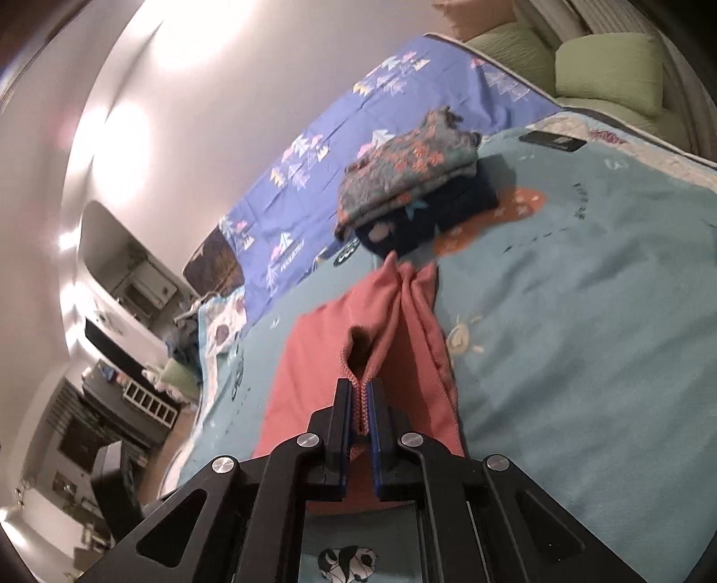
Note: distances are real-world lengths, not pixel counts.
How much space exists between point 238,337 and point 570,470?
120.4 centimetres

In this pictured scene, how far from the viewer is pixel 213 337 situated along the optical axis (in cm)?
121.2

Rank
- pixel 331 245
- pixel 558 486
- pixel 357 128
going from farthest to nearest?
pixel 357 128 > pixel 331 245 > pixel 558 486

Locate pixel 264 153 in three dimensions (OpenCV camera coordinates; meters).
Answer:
(-0.515, -0.854, 1.208)

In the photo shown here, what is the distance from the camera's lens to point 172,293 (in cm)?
323.0

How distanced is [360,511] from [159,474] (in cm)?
402.4

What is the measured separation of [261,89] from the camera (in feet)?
3.242

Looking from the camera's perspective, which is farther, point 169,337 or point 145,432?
point 145,432

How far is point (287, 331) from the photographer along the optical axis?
49.6 cm

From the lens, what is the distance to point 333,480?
0.068m

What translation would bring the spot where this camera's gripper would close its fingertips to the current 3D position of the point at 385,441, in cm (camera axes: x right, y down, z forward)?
(0.6, 0.3, -4.9)

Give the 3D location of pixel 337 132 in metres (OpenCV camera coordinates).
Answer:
(-0.105, -0.792, 1.005)

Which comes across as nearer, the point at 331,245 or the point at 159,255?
the point at 331,245

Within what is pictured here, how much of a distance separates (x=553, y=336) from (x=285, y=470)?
0.568 ft

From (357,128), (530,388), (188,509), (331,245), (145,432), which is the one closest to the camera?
(188,509)

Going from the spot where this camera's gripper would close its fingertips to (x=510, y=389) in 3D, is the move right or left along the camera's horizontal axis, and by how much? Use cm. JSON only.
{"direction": "right", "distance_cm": 9.3}

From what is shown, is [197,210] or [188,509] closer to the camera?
[188,509]

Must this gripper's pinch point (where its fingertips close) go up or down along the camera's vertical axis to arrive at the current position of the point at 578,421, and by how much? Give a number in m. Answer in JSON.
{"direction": "down", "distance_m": 0.021}

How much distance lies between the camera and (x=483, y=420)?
0.500ft

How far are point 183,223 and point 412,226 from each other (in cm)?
171.6

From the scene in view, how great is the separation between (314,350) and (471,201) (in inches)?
10.32

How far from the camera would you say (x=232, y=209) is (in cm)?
131.6

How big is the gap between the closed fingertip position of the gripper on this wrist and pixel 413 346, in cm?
8.3

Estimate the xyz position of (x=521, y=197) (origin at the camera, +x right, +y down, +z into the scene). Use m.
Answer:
(0.194, -0.142, 0.272)

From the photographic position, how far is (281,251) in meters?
1.127

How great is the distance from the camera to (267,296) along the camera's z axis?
1070 millimetres

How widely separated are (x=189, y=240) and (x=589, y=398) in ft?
6.478
